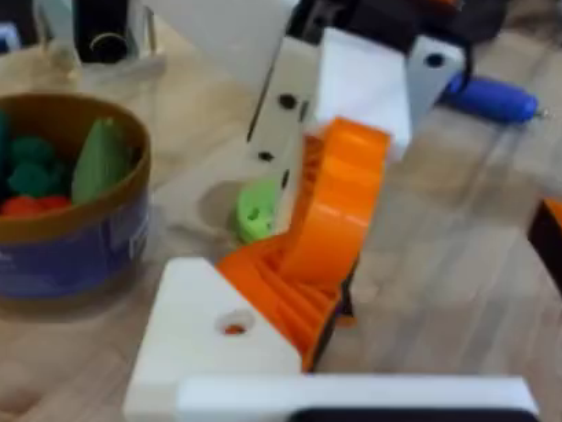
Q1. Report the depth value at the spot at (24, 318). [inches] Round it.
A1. 13 inches.

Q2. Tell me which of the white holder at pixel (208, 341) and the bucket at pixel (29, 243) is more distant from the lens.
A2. The bucket.

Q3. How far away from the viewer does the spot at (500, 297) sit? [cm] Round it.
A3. 39 centimetres.

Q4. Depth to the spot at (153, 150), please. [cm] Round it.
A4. 49 centimetres.

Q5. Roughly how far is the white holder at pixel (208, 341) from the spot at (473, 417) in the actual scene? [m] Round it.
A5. 0.09 metres.

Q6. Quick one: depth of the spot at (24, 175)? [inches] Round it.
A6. 13 inches.

